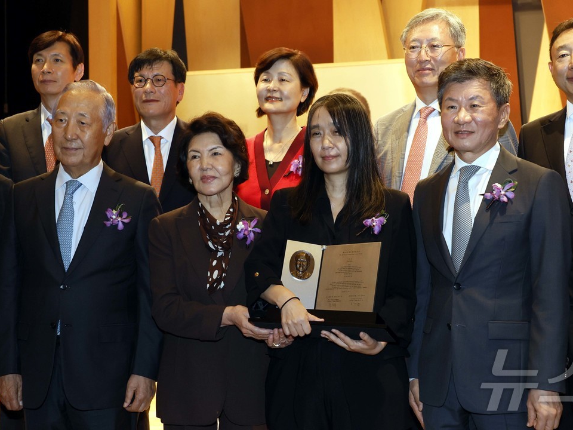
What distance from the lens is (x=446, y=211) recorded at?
8.40 feet

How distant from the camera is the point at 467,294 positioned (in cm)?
238

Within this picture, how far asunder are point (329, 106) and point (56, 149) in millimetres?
1131

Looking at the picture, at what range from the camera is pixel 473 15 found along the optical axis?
19.7 feet

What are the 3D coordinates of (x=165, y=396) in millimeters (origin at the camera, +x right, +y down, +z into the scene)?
(-435, 651, 2678)

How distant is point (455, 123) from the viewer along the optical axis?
254 centimetres

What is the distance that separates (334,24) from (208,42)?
1.20 meters

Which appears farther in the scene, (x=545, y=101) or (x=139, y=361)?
(x=545, y=101)

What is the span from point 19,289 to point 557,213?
2.01 meters

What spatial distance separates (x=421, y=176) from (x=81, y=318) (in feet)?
4.91

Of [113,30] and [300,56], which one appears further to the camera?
[113,30]

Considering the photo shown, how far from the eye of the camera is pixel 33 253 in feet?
9.40

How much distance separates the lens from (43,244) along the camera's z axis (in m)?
2.85

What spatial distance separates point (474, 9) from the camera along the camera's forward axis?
6.00 m

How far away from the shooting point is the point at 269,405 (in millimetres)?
2492

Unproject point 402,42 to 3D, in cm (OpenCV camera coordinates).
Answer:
(56, -83, 356)

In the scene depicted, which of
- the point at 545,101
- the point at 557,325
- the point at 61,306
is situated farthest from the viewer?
the point at 545,101

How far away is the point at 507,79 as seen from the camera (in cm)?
260

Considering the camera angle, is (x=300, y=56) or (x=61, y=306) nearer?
(x=61, y=306)

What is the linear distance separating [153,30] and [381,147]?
3878mm

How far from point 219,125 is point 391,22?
419 centimetres

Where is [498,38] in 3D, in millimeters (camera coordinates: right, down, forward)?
(1706, -1422, 5977)

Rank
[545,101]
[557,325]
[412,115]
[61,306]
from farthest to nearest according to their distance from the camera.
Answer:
[545,101] > [412,115] > [61,306] > [557,325]
